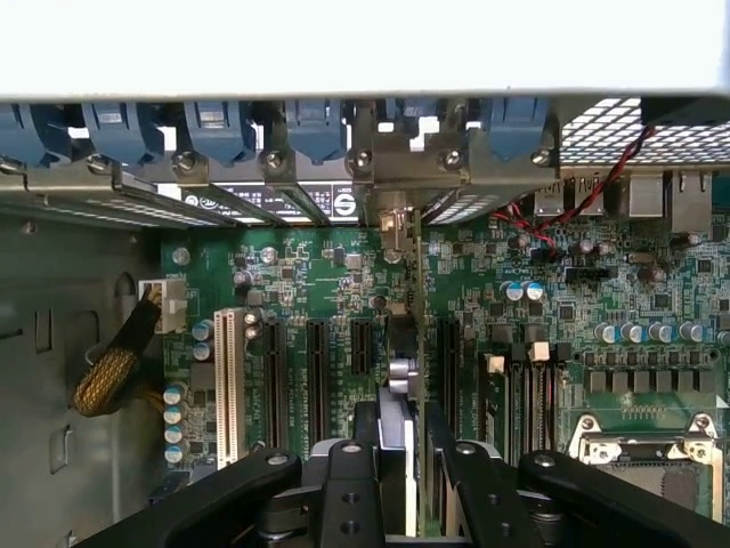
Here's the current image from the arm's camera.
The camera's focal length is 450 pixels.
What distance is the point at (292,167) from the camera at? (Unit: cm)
It's 10.3 cm away.
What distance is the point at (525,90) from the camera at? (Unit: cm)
It's 6.1 cm away.
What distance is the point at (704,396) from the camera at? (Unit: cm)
It's 21.4 cm away.
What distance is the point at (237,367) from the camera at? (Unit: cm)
It's 20.5 cm away.
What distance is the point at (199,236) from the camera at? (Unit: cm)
It's 21.3 cm away.
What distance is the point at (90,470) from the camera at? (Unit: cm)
It's 17.0 cm away.
